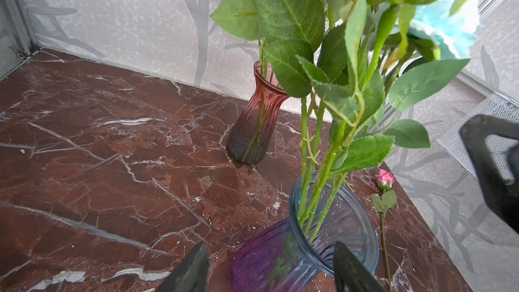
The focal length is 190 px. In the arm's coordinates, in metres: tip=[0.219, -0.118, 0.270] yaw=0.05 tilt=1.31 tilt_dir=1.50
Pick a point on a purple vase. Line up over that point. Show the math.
Purple vase: pixel (277, 263)
Going straight down, the gripper lands: below the image
Offset right in the image: about 0.075 m
Offset up in the image: about 0.044 m
Image right, in the arm's axes = (cos(yaw), sin(yaw)) = (cos(0.05), sin(0.05)) = (0.999, 0.050)
Image up, in the arm's axes = (-sin(yaw), cos(yaw)) = (-0.050, 0.999)
Move = offset right * image right + offset up * image up = 0.075 * (0.999, 0.050) + 0.044 * (-0.050, 0.999) = (0.073, 0.048) m
Target = tip + move = (0.219, -0.118) + (0.073, 0.048) = (0.292, -0.070) m
Length of the move = sqrt(0.073^2 + 0.048^2) = 0.087 m
Lined up to begin with (within 0.02 m)? 0.087 >= 0.02, so no
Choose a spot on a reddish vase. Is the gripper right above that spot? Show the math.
Reddish vase: pixel (248, 139)
Going straight down, the gripper lands: below the image
Offset right in the image: about 0.041 m
Offset up in the image: about 0.291 m
Image right, in the arm's axes = (cos(yaw), sin(yaw)) = (cos(0.05), sin(0.05)) = (0.999, 0.050)
Image up, in the arm's axes = (-sin(yaw), cos(yaw)) = (-0.050, 0.999)
Move = offset right * image right + offset up * image up = 0.041 * (0.999, 0.050) + 0.291 * (-0.050, 0.999) = (0.026, 0.293) m
Target = tip + move = (0.219, -0.118) + (0.026, 0.293) = (0.245, 0.175) m
Length of the move = sqrt(0.026^2 + 0.293^2) = 0.294 m
Lined up (within 0.02 m)? 0.294 >= 0.02, so no
